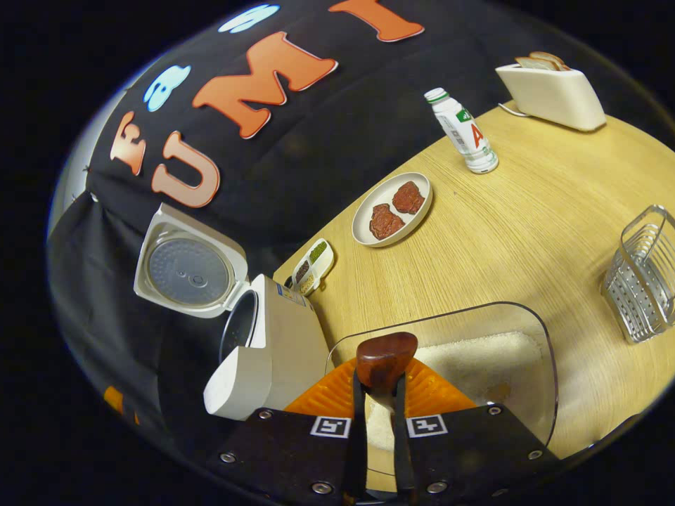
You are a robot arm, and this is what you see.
Pixel [395, 306] has a depth from the camera of 325 mm.
Compared with pixel [313, 367], pixel [242, 142] is farther from the lens by 288 mm.
The distance from the camera to pixel [337, 90] comes out to 441 mm.
Of the wooden spoon seen at [385, 358] and pixel [538, 122], the more distant from the viewpoint is pixel [538, 122].
The camera is separated from pixel [534, 277] by 177 mm.
Relative to the camera, pixel [508, 170] sits at a depth of 277 mm.
